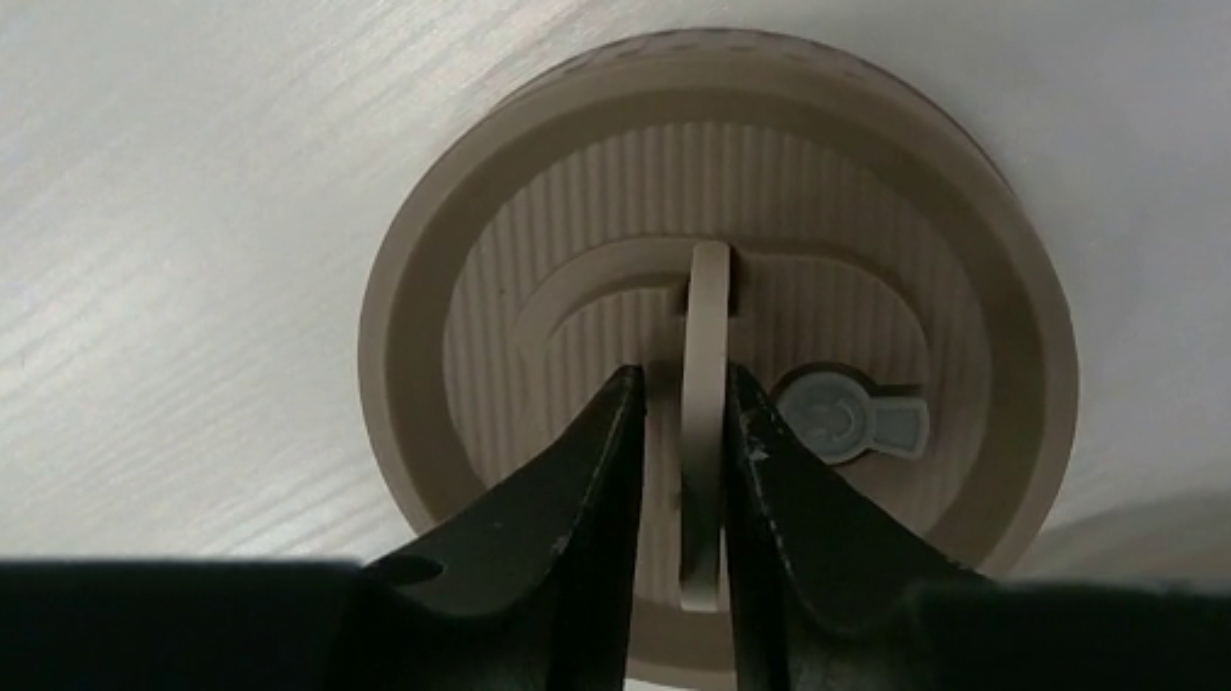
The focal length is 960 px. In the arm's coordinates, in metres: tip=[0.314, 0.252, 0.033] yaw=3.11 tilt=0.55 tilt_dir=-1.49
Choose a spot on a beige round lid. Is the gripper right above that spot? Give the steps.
Beige round lid: pixel (531, 273)
Spot straight below the gripper: (676, 380)
Error right in the picture: about -0.023 m
Error up in the picture: about 0.015 m
Picture right, in the arm's axes = (cos(yaw), sin(yaw)) = (cos(3.11), sin(3.11)) = (-1.000, 0.032)
Picture up, in the arm's axes = (-sin(yaw), cos(yaw)) = (-0.032, -1.000)
Move = error right * picture right + error up * picture up = -0.023 * (-1.000, 0.032) + 0.015 * (-0.032, -1.000) = (0.023, -0.016) m
Goal = tip + move = (0.314, 0.252) + (0.023, -0.016) = (0.337, 0.236) m
Distance to move = sqrt(0.023^2 + (-0.016)^2) = 0.028 m
Lined up (within 0.02 m)? 0.028 >= 0.02, so no
